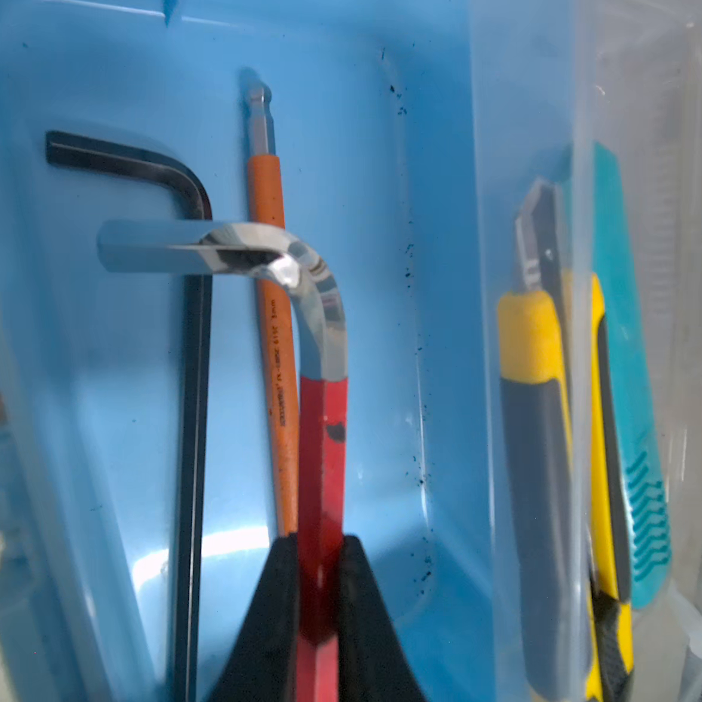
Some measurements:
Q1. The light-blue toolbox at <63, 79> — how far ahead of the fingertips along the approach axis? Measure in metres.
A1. 0.066 m

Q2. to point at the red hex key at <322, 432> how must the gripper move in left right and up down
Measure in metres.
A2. 0.002 m to the right; 0.035 m up

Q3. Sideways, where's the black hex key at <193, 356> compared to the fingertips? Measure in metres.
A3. 0.040 m to the left

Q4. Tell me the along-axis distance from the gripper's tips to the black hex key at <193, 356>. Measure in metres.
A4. 0.057 m

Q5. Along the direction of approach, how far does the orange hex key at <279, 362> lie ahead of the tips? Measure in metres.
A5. 0.066 m

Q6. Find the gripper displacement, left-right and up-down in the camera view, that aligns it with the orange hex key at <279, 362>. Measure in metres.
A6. 0.012 m to the left; 0.012 m up

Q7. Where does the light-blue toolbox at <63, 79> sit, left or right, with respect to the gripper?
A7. left

